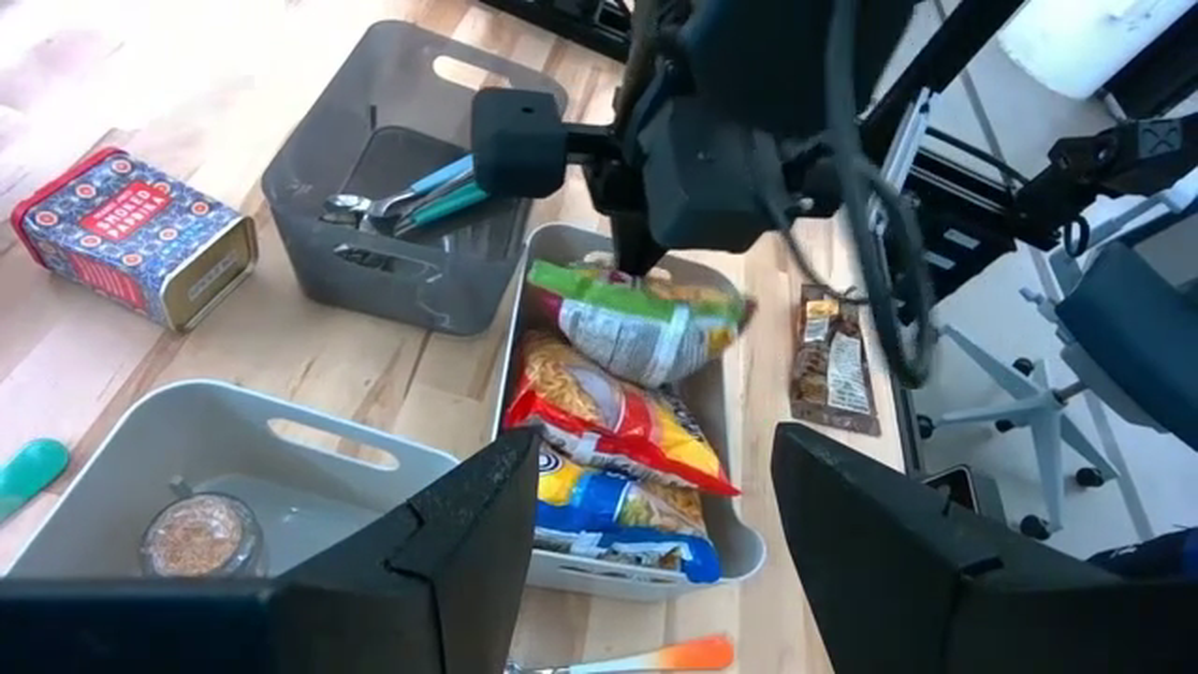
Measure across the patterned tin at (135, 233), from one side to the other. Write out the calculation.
Real span ≈ 7.1 cm
Edges: (104, 295), (165, 175)
Apparent span = √((165 - 104)² + (295 - 175)²) = 135 px
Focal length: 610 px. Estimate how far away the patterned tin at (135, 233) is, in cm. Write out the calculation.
Distance from the camera = focal length · real span / apparent span = 610 · 7.1 / 135 = 32.1 cm
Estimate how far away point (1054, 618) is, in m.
0.048
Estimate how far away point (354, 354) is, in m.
0.357
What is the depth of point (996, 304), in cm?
215.2
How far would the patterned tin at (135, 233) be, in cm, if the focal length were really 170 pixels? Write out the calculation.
Distance from the camera = focal length · real span / apparent span = 170 · 7.1 / 135 = 8.9 cm
